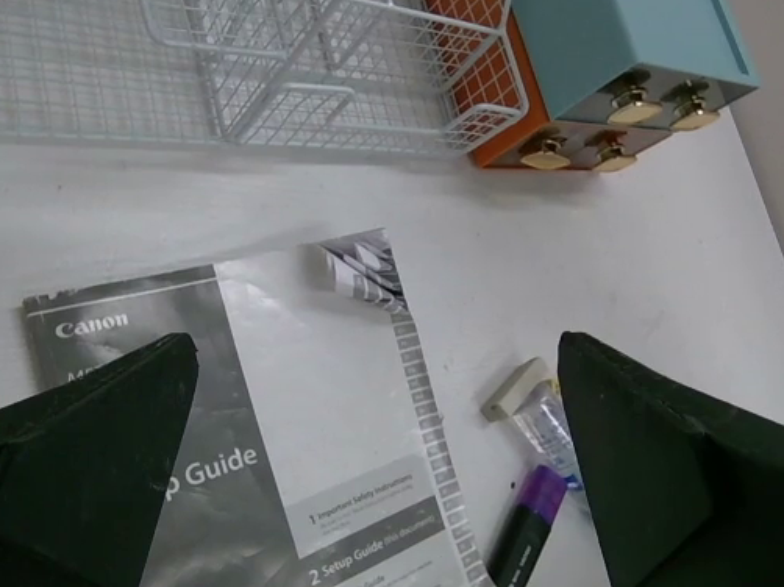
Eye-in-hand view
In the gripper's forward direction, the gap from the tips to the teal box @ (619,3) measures 27.0 centimetres.
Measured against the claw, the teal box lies right.
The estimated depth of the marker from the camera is 37.1 centimetres.
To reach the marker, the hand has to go right.
